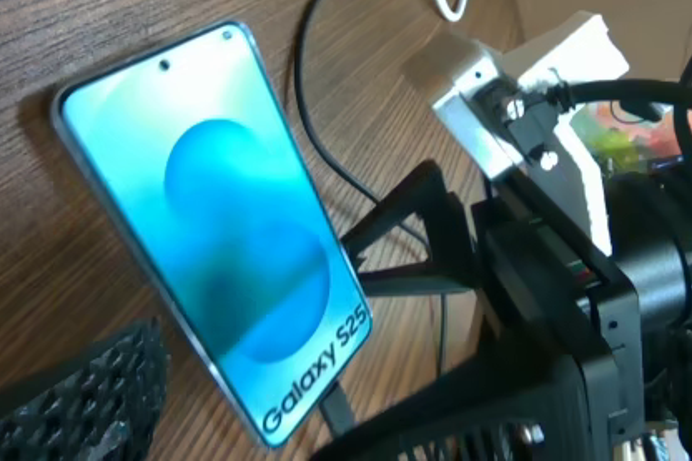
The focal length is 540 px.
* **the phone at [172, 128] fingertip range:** 11.6 centimeters.
